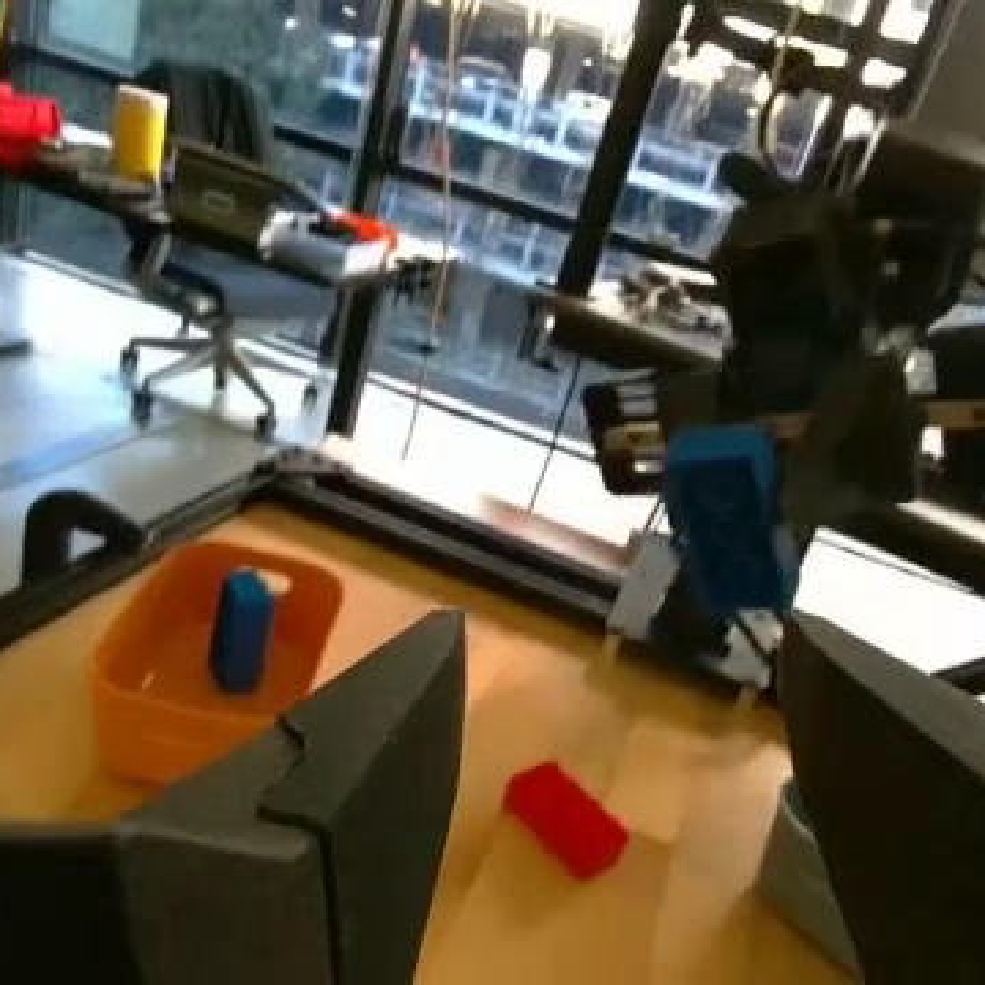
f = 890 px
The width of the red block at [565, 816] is 36 mm.
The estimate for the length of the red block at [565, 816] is 68 mm.
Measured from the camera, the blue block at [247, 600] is 505 mm away.
